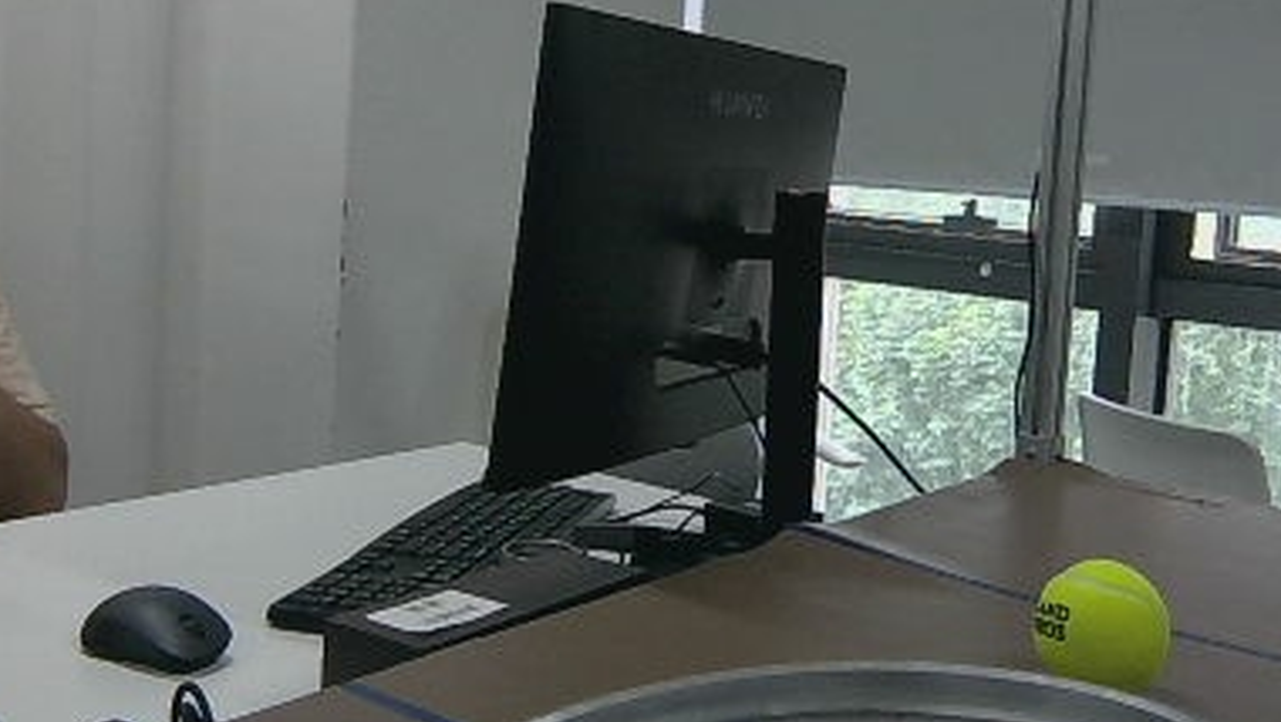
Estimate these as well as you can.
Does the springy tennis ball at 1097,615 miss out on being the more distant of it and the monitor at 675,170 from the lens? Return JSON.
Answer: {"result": "yes"}
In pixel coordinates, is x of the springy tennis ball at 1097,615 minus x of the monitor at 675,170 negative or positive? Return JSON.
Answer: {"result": "positive"}
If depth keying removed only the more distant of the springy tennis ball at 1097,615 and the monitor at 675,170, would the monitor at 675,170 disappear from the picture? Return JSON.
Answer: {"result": "yes"}
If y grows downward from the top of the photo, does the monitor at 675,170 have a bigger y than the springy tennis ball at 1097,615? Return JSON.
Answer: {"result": "no"}
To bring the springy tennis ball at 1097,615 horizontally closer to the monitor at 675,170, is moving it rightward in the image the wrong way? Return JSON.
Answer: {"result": "yes"}
